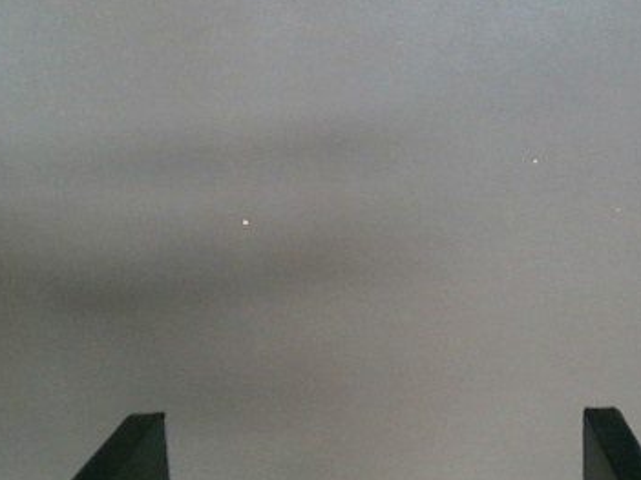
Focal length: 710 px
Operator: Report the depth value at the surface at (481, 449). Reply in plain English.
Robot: Approximately 63.7 cm.
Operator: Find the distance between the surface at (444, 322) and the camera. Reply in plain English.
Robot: Around 60.8 cm.
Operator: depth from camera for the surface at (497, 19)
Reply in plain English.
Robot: About 53.4 cm.
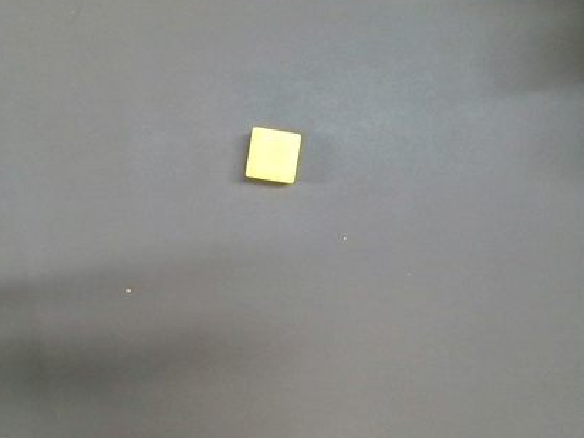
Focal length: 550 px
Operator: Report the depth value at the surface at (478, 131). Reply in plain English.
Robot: Approximately 60.5 cm.
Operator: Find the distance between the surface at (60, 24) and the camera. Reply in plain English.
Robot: Around 57.4 cm.
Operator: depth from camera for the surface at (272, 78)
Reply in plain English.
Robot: About 59.0 cm.
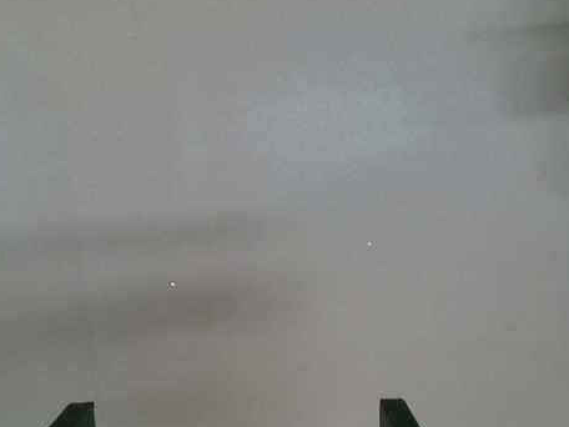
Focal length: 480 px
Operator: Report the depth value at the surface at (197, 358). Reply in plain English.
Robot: Approximately 60.2 cm.
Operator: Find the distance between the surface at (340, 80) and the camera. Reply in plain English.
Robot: Around 56.6 cm.
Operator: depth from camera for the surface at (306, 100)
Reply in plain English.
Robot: About 56.9 cm.
